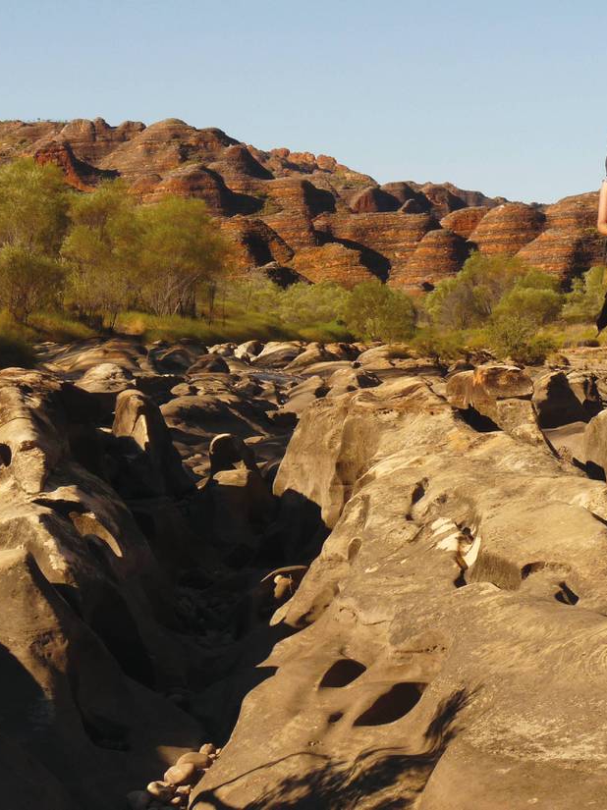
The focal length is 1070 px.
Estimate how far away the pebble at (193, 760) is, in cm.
640.6
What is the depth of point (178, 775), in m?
6.223
